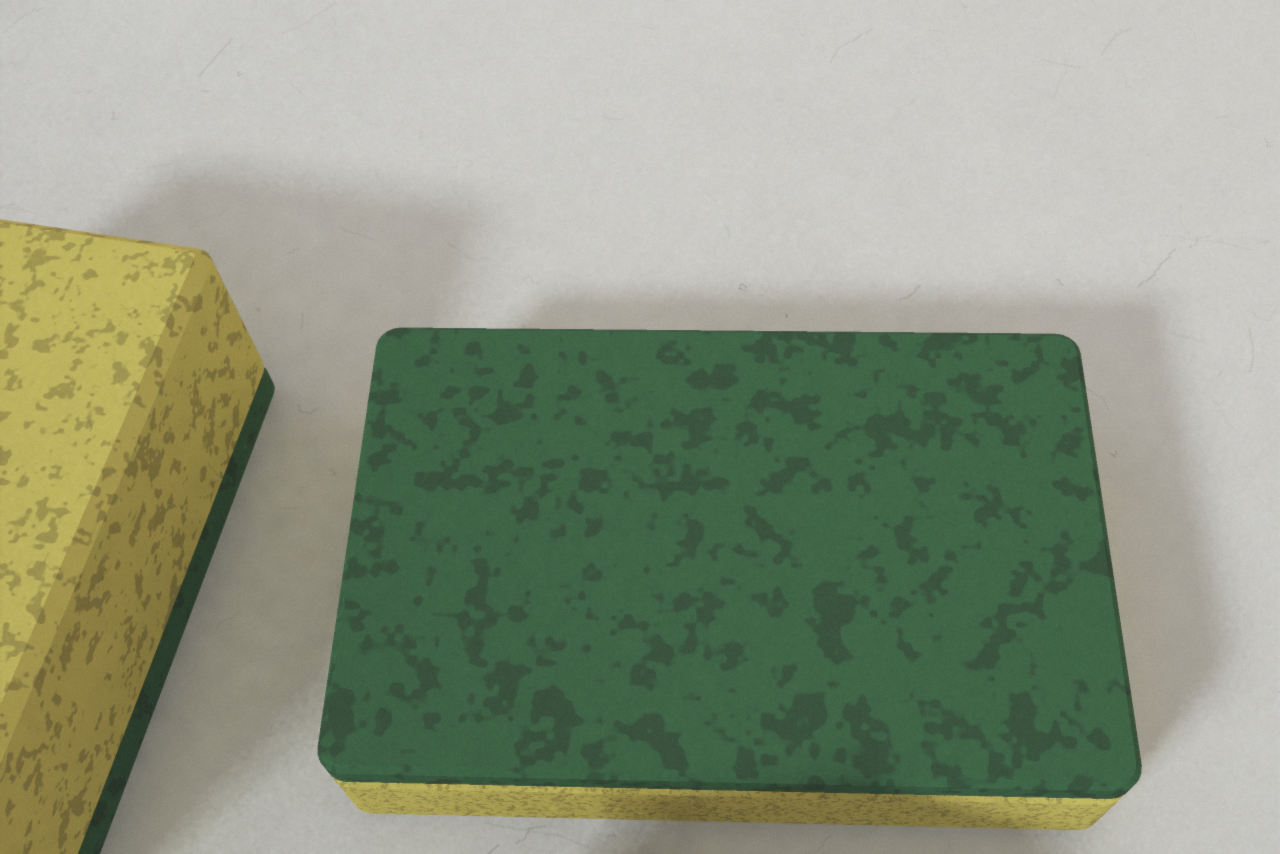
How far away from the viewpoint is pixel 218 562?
227 mm

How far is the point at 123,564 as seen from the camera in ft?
0.644

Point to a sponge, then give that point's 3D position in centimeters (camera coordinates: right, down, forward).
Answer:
(730, 582), at (1.3, 2.2, 19.6)

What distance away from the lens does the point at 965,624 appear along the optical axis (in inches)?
7.56

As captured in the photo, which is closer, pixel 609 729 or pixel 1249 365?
pixel 609 729

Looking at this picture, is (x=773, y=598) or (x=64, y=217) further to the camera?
(x=64, y=217)

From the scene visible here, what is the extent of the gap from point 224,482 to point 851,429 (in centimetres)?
10.2

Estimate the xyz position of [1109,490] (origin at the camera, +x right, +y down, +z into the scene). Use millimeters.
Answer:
(77, 10, 228)

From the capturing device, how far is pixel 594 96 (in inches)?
10.78

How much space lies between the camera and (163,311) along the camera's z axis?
0.203 m

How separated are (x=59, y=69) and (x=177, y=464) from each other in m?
0.117

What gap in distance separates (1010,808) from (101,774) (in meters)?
0.128

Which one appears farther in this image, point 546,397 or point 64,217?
point 64,217

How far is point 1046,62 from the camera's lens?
275 mm

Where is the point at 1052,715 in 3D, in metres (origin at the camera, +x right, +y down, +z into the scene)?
(0.055, 0.038, 0.185)

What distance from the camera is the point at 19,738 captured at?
0.176m

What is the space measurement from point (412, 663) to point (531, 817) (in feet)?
0.105

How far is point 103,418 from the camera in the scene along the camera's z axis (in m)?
0.194
